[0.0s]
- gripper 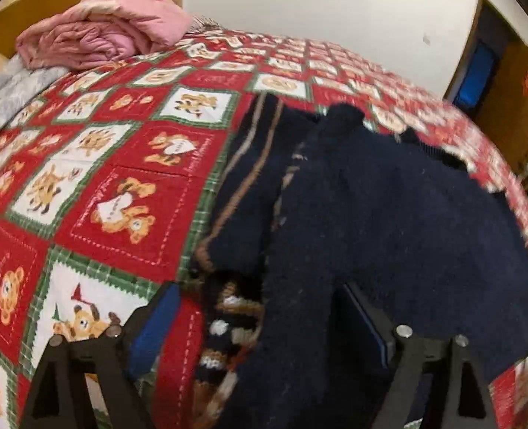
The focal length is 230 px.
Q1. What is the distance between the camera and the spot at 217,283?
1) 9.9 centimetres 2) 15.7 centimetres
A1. 1)

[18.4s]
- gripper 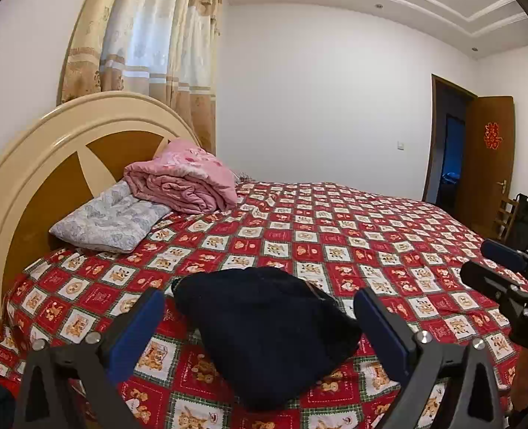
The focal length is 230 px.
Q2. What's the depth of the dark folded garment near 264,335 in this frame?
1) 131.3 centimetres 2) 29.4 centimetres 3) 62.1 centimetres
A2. 2)

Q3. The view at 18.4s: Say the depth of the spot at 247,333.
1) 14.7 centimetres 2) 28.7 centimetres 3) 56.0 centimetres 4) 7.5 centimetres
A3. 2)

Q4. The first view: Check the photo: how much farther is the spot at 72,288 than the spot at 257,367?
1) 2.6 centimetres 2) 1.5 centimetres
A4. 1)

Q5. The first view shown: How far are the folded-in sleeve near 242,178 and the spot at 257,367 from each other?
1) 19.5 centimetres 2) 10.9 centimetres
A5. 2)

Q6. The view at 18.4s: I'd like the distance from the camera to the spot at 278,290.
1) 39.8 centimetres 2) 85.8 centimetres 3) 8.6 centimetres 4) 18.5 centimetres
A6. 1)

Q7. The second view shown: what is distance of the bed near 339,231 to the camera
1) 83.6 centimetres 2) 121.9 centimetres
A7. 1)

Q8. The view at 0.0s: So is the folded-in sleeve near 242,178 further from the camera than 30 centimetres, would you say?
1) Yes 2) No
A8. 2)

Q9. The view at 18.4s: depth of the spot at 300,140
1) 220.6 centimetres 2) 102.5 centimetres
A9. 1)

